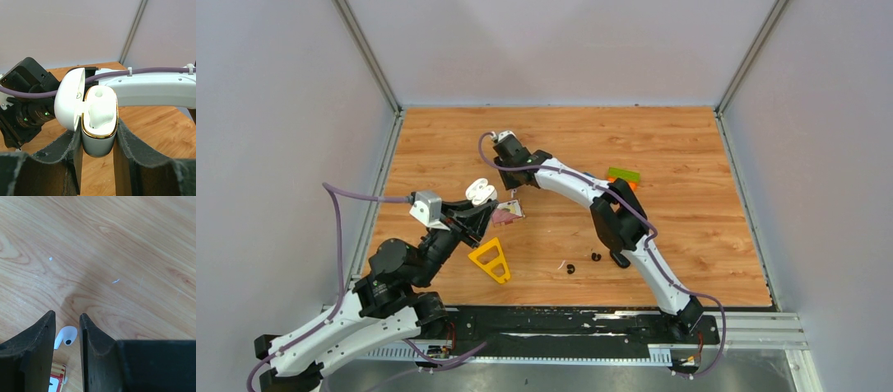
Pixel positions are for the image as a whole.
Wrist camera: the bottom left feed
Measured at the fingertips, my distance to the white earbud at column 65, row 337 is 36 mm.
